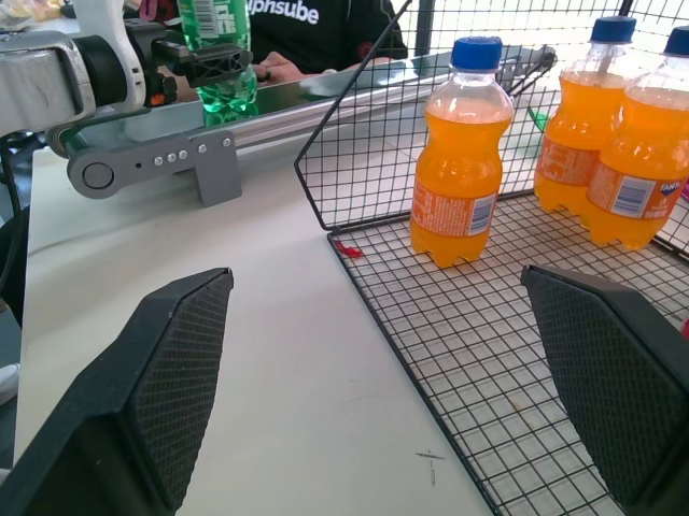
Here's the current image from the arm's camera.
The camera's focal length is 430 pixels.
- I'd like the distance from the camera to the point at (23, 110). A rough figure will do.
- 294mm.
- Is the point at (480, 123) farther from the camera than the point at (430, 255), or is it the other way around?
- The point at (430, 255).
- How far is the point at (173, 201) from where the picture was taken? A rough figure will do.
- 433mm.
